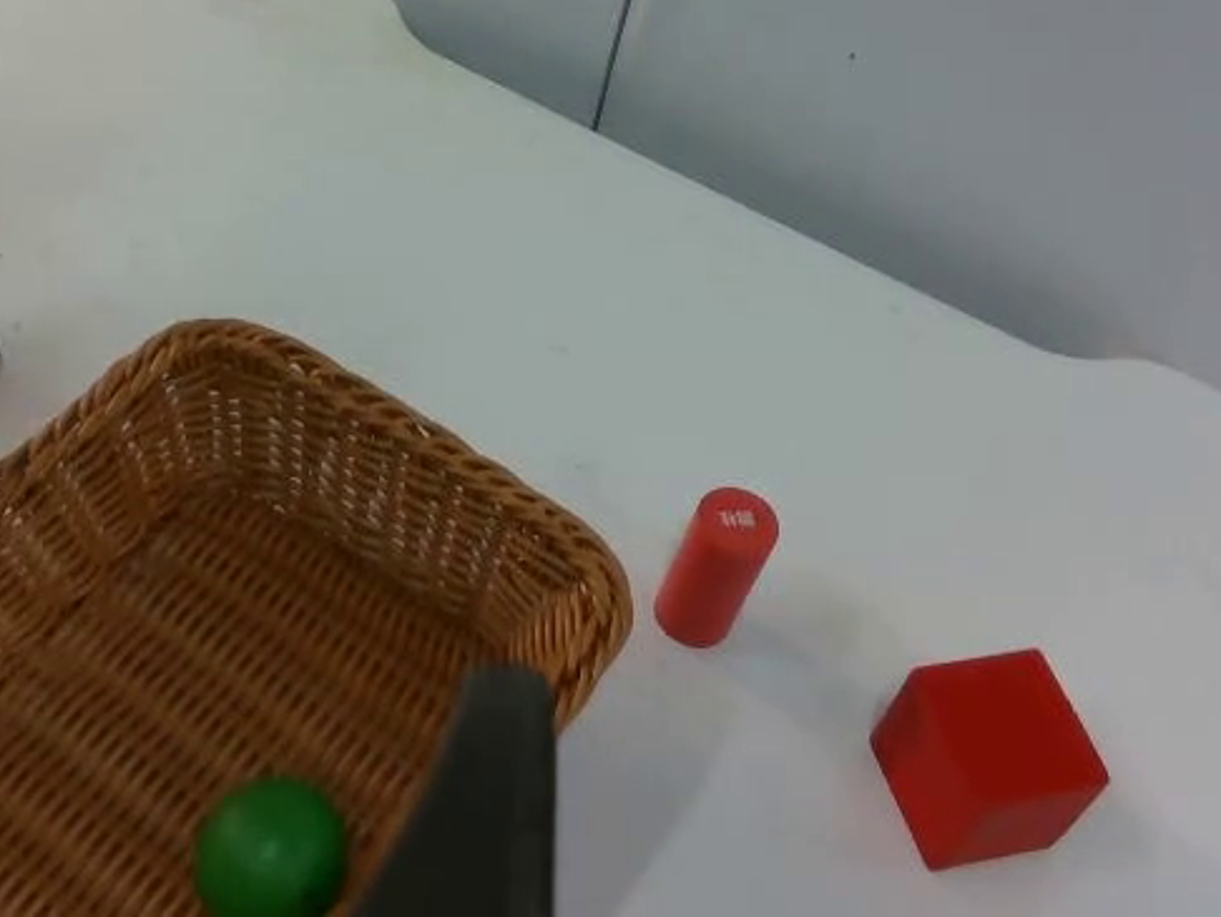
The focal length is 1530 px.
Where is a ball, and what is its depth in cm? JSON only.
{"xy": [272, 850], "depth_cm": 43.4}
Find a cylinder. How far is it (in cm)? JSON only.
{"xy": [717, 566], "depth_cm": 53.0}
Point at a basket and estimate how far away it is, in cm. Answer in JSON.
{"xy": [287, 373], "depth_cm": 54.0}
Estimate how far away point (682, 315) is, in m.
0.687
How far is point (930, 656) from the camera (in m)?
0.577
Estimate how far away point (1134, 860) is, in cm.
53.0
